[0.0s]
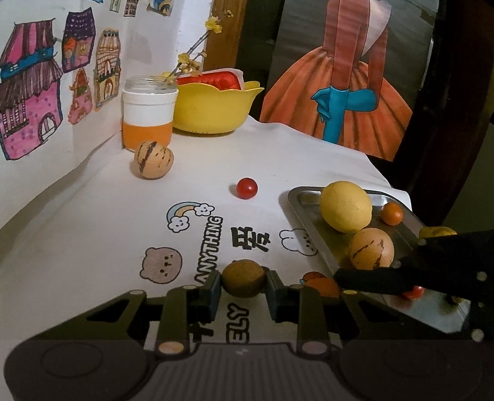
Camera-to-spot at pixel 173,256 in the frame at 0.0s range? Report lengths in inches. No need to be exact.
7
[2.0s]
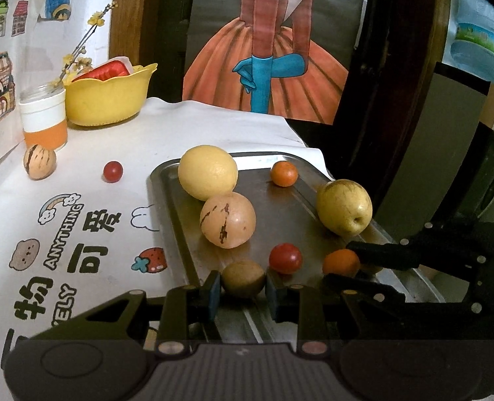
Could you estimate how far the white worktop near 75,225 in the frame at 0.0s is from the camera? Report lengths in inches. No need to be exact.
7
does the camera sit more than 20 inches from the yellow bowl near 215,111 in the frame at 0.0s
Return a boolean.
False
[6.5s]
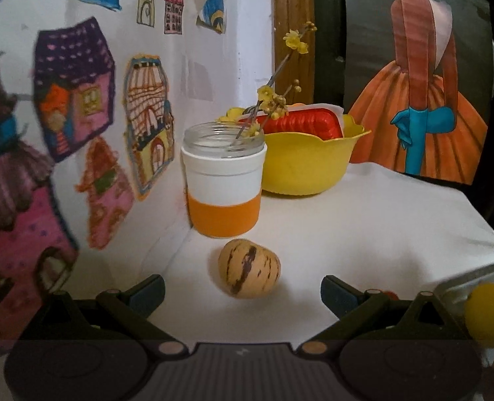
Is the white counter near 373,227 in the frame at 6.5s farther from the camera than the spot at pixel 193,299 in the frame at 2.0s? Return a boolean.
True
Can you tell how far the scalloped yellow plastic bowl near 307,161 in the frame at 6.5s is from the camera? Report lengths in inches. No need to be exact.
11
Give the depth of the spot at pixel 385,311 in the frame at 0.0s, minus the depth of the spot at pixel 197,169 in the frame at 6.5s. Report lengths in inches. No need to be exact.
-6
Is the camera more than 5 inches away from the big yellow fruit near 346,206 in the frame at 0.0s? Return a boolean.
True
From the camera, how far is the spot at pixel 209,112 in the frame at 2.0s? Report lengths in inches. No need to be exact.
20
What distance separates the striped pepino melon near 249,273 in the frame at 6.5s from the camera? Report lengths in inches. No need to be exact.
6
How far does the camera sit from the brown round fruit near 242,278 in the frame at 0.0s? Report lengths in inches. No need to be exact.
6
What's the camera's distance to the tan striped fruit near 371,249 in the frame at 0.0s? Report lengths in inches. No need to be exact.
8
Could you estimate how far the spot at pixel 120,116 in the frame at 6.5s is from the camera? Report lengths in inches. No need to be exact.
5
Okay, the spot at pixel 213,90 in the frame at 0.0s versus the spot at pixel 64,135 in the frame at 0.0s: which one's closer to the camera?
spot at pixel 64,135 in the frame at 0.0s
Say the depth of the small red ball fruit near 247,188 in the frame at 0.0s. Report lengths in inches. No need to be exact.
11
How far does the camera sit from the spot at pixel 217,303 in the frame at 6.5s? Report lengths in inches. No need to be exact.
7
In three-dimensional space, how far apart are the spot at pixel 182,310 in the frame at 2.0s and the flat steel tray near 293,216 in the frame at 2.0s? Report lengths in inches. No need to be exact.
7
